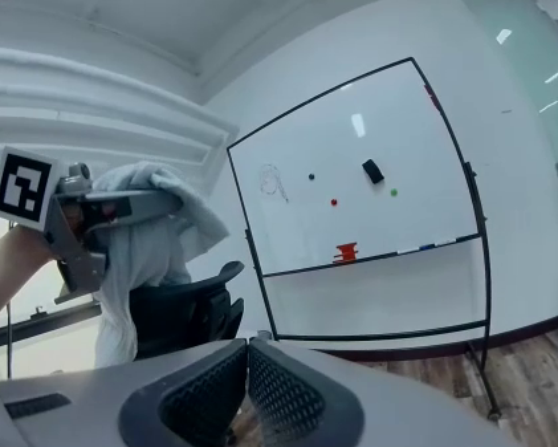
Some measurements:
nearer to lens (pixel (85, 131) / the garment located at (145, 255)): The garment located at (145, 255)
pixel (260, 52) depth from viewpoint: 1.54 m
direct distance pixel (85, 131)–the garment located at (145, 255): 1.43 m
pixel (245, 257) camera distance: 1.65 m
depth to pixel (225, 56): 1.78 m
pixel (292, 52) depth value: 1.38 m
